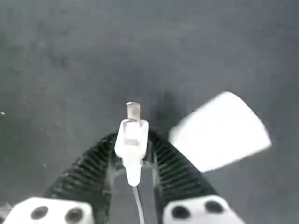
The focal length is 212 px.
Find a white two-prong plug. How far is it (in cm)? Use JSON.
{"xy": [132, 151], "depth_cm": 11.5}
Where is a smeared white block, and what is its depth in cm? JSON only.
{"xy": [219, 133], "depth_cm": 14.1}
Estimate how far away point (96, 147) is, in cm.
11.3
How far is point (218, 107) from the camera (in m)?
0.130
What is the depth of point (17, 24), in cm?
11.1
